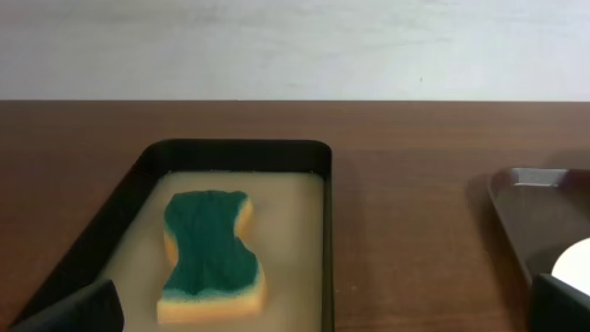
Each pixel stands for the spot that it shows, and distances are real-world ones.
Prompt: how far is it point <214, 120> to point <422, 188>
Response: 29.9 centimeters

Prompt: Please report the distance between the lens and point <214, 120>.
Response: 57.4 centimeters

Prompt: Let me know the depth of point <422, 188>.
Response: 42.0 centimeters

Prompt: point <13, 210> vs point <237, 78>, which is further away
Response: point <237, 78>

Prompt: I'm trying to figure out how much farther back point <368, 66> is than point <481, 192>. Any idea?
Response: 18.3 centimeters

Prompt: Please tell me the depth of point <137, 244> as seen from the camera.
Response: 35.9 centimeters

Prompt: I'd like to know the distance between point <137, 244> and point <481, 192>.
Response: 32.7 centimeters

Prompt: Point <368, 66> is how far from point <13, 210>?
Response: 45.6 centimeters

